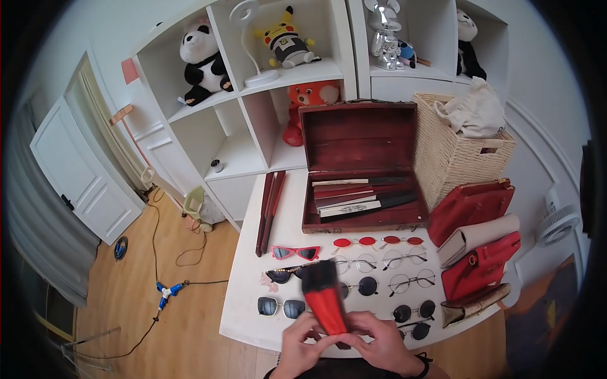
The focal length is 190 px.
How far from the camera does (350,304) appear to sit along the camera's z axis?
1.356 ft

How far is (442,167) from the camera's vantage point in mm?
427

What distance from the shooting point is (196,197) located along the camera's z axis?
4.779 feet

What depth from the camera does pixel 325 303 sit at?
159 millimetres

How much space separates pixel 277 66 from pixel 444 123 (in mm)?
659

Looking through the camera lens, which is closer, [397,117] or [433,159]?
[433,159]

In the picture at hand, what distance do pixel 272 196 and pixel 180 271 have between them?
1319mm

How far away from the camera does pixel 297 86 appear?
0.69m

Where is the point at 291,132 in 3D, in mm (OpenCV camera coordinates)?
(-40, -239, 796)

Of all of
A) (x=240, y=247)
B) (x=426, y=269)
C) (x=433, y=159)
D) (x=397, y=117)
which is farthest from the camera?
(x=397, y=117)

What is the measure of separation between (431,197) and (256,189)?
0.61 metres

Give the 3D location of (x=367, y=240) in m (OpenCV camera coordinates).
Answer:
(0.185, 0.145, 0.508)

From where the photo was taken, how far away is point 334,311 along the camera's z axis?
0.17 meters

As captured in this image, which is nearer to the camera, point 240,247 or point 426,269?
point 426,269

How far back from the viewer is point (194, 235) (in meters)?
1.57

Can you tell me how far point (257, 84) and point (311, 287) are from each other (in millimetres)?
616

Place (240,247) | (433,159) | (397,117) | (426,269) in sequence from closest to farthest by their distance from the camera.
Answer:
(426,269) < (433,159) < (240,247) < (397,117)

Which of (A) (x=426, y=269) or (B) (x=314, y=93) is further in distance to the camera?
(B) (x=314, y=93)

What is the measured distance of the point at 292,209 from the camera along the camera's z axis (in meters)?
0.64

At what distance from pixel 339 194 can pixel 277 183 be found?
235 mm

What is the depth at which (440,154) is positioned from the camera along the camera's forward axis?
42.8 centimetres

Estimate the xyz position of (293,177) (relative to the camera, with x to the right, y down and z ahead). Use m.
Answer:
(-0.032, -0.043, 0.748)

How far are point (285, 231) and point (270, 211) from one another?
0.279ft
